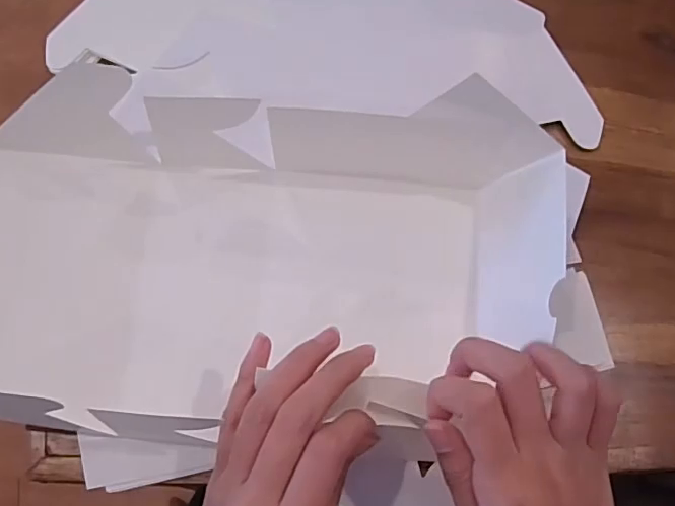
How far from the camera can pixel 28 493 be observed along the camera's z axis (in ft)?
3.100

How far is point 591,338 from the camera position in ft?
1.162

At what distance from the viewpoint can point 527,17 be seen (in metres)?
0.448

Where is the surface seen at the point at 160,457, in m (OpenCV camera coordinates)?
(-0.091, 0.103, 0.299)

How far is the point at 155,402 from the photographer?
0.308 m

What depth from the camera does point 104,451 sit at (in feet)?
0.976

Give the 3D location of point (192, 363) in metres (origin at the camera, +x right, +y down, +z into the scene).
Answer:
(-0.077, 0.057, 0.320)

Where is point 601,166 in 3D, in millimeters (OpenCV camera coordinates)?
(182, -66, 407)

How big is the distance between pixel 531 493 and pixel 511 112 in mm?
184

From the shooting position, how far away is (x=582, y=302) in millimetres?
361

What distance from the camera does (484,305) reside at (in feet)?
1.122

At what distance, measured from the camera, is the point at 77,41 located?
0.401 meters

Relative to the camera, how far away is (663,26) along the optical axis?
1.572 ft
